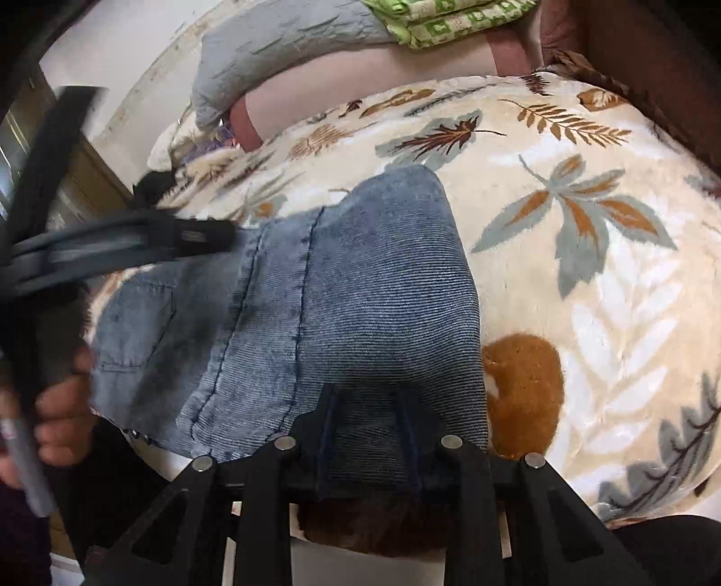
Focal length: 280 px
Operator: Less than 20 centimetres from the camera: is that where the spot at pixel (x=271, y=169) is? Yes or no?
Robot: No.
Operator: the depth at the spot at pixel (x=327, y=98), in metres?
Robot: 0.512 metres.
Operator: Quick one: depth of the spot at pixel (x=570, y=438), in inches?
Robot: 3.5 inches.
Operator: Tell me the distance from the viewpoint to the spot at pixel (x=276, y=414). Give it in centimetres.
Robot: 13.1 centimetres.
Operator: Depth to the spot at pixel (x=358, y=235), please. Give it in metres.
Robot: 0.155 metres.
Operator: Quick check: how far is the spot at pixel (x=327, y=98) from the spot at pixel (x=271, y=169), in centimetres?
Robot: 31.2 centimetres.
